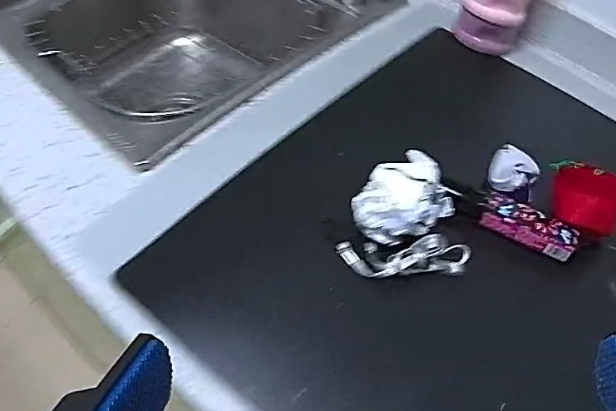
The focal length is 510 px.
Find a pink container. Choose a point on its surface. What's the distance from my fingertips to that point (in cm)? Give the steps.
Where the fingertips would meet: at (377, 328), depth ≈ 13.1 cm
Pink container: at (484, 37), depth ≈ 54.1 cm
Ahead = object depth − fingertip depth = 54.1 − 13.1 = 41.0 cm
Right of the fingertips ≈ 11.8 cm
Down from the fingertips ≈ -21.0 cm
Straight-line distance = √(ahead² + right² + down²) = √(41.0² + 11.8² + (-21.0)²) = 47.6 cm
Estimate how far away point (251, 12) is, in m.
0.631
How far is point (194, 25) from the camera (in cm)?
68.4
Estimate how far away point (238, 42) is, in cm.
67.1
